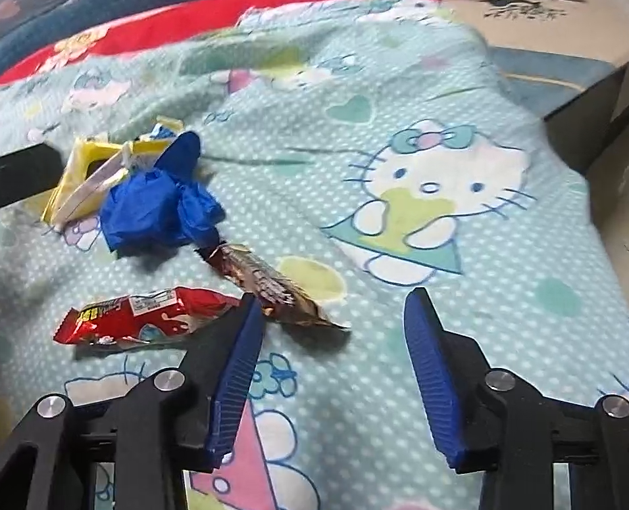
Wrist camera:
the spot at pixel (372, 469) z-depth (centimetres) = 13.4
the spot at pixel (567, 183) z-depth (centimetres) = 21.8
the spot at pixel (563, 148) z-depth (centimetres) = 63.1
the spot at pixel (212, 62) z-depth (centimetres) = 31.3
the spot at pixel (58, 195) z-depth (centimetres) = 23.6
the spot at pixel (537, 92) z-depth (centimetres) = 50.9
